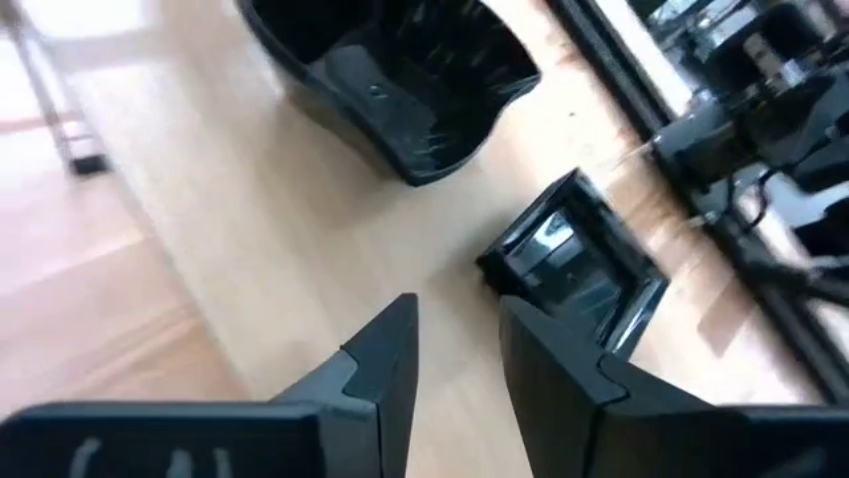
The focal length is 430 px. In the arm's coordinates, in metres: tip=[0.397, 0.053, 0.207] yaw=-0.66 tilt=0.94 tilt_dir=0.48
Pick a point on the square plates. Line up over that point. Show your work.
Square plates: at (571, 266)
Spot straight below the gripper: (385, 356)
Error right in the picture ~ 0.070 m
Error up in the picture ~ 0.039 m
Picture right, in the arm's axes = (cos(yaw), sin(yaw)) = (cos(-0.66), sin(-0.66)) = (0.790, -0.613)
Picture up, in the arm's axes = (-sin(yaw), cos(yaw)) = (0.613, 0.790)
Move = error right * picture right + error up * picture up = 0.070 * (0.790, -0.613) + 0.039 * (0.613, 0.790) = (0.079, -0.012) m
New position = tip + move = (0.397, 0.053) + (0.079, -0.012) = (0.476, 0.041) m
Distance to move = sqrt(0.079**2 + (-0.012)**2) = 0.080 m
Lined up to begin with (within 0.02 m)? 0.080 >= 0.02, so no
